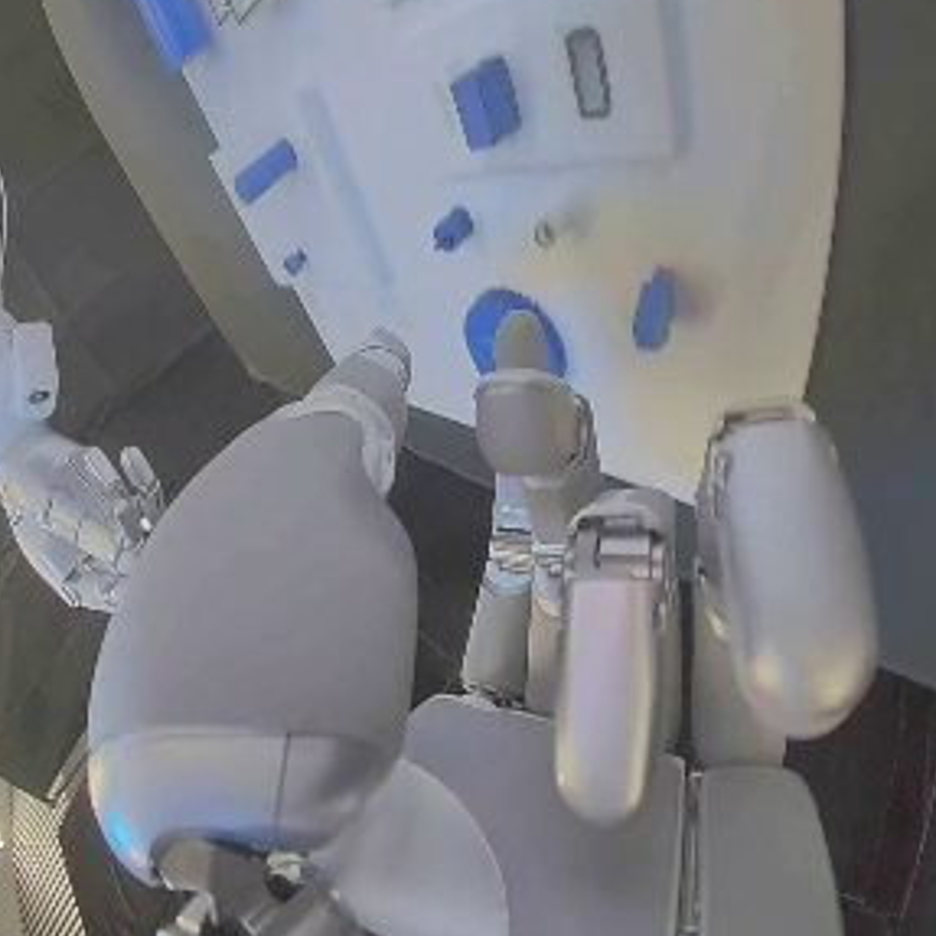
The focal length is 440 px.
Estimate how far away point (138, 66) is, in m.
0.29
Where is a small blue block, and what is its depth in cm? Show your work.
Location: (484, 102)
Endpoints: (477, 67), (495, 140)
Size in the image = √((495 − 477)² + (140 − 67)²) = 75 px
Actual size ≈ 2.2 cm
Distance from the camera = focal length × actual size ÷ size in the image = 440 × 2.2 ÷ 75 = 12.9 cm
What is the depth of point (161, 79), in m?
0.29
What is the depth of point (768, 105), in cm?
9.4
